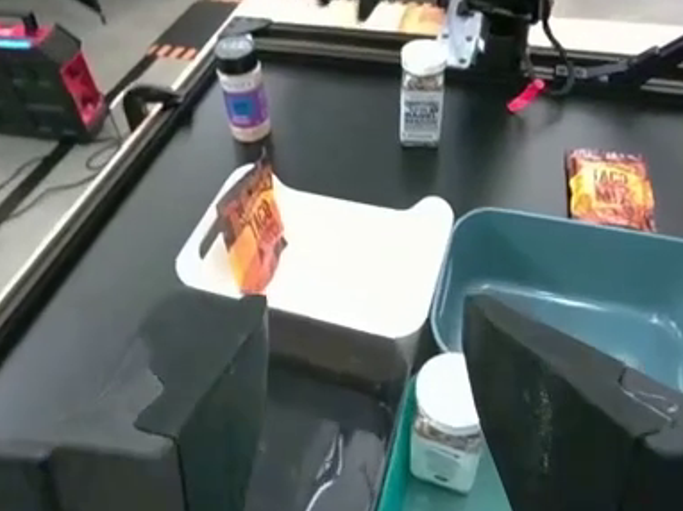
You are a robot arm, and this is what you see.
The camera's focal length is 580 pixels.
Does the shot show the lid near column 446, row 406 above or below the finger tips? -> below
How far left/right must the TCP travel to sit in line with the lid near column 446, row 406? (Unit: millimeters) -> right 63
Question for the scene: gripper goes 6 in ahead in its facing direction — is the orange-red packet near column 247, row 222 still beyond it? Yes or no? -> yes
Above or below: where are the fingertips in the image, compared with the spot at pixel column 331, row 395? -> above
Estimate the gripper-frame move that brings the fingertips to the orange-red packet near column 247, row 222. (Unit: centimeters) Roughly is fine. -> left 6 / down 11 / forward 34
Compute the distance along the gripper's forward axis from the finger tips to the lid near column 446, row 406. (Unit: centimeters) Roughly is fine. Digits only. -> 17
